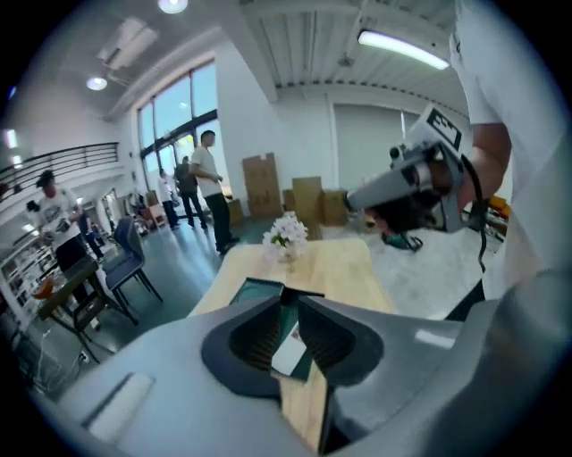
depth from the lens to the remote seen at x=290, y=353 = 25 cm
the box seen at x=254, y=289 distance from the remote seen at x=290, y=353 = 21 cm
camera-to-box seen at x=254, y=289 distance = 40 cm
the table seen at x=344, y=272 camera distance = 52 cm
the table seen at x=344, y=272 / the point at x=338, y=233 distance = 184 cm
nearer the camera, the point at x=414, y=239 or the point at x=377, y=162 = The point at x=414, y=239
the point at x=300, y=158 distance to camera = 251 cm
